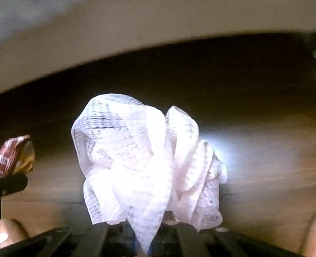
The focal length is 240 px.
real distance pixel column 149, row 64 to the brown wooden floor near column 288, row 145 (m) = 0.26
farthest of the brown wooden floor near column 288, row 145 and the wrapper near column 15, row 154 = brown wooden floor
pixel column 149, row 64 observed depth (m) = 0.39
